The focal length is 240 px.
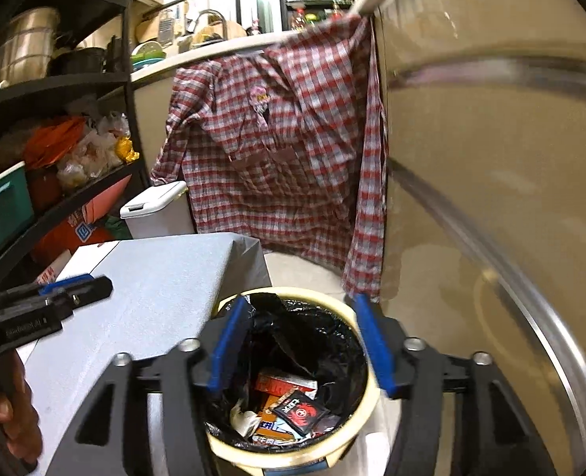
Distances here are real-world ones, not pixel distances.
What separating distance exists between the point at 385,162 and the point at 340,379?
0.43m

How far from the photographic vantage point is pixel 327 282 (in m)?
0.82

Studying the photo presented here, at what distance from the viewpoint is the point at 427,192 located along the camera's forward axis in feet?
0.98

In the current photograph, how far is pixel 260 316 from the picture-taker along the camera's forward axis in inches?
13.23

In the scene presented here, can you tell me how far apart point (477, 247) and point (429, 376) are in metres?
0.20

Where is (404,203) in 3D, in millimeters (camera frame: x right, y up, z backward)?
(193, 60, -389)

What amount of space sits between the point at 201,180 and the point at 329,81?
59.9 cm

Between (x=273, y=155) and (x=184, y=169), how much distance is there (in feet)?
1.15

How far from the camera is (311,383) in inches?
16.61

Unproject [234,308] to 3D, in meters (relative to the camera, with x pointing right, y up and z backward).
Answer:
(-0.026, -0.031, -0.101)

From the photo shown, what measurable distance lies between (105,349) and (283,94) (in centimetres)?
72.5

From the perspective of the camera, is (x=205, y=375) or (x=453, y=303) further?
(x=453, y=303)

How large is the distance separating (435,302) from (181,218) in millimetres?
827

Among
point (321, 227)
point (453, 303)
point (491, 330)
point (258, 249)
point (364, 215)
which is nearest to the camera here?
point (491, 330)

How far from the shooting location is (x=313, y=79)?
469 millimetres

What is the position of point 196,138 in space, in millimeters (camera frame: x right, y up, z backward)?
(-351, 360, -785)

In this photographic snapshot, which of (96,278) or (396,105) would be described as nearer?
(96,278)

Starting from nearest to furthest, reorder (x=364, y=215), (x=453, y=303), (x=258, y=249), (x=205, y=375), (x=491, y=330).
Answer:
(x=205, y=375)
(x=491, y=330)
(x=453, y=303)
(x=364, y=215)
(x=258, y=249)

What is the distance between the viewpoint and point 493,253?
0.17 meters

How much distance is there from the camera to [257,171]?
2.623 ft

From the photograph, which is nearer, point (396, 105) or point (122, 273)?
point (396, 105)

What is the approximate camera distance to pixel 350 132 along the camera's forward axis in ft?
1.65

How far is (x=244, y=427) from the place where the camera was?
1.062 feet
